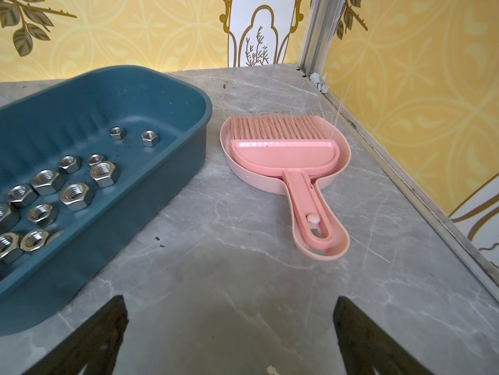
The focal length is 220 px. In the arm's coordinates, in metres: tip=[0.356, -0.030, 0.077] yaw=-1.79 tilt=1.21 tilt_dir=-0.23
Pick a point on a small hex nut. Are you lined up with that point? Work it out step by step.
Small hex nut: at (48, 181)
Spot straight below the gripper: (221, 339)
Offset right in the picture ≈ -0.177 m
Offset up in the picture ≈ 0.120 m
Picture right, in the arm's axes = (cos(yaw), sin(yaw)) = (cos(-1.79), sin(-1.79)) = (-0.217, -0.976)
Picture up, in the arm's axes = (-sin(yaw), cos(yaw)) = (0.976, -0.217)
Move = offset right · picture right + offset up · picture up = -0.177 · (-0.217, -0.976) + 0.120 · (0.976, -0.217) = (0.156, 0.147) m
New position = tip + move = (0.356, -0.030) + (0.156, 0.147) = (0.512, 0.117) m
Length of the move = √(0.156² + 0.147²) = 0.214 m
Lined up (within 0.02 m)? 0.214 ≥ 0.02, so no
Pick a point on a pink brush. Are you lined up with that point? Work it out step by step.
Pink brush: at (280, 145)
Spot straight below the gripper: (221, 339)
Offset right in the picture ≈ 0.067 m
Offset up in the picture ≈ 0.178 m
Picture right, in the arm's axes = (cos(yaw), sin(yaw)) = (cos(-1.79), sin(-1.79)) = (-0.217, -0.976)
Picture up, in the arm's axes = (-sin(yaw), cos(yaw)) = (0.976, -0.217)
Move = offset right · picture right + offset up · picture up = 0.067 · (-0.217, -0.976) + 0.178 · (0.976, -0.217) = (0.159, -0.104) m
New position = tip + move = (0.356, -0.030) + (0.159, -0.104) = (0.515, -0.134) m
Length of the move = √(0.159² + (-0.104)²) = 0.190 m
Lined up (within 0.02 m)? 0.190 ≥ 0.02, so no
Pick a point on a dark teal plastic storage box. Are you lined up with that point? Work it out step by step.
Dark teal plastic storage box: at (134, 94)
Spot straight below the gripper: (221, 339)
Offset right in the picture ≈ -0.118 m
Offset up in the picture ≈ 0.241 m
Picture right, in the arm's axes = (cos(yaw), sin(yaw)) = (cos(-1.79), sin(-1.79)) = (-0.217, -0.976)
Picture up, in the arm's axes = (-sin(yaw), cos(yaw)) = (0.976, -0.217)
Move = offset right · picture right + offset up · picture up = -0.118 · (-0.217, -0.976) + 0.241 · (0.976, -0.217) = (0.261, 0.063) m
New position = tip + move = (0.356, -0.030) + (0.261, 0.063) = (0.617, 0.033) m
Length of the move = √(0.261² + 0.063²) = 0.268 m
Lined up (within 0.02 m)? 0.268 ≥ 0.02, so no
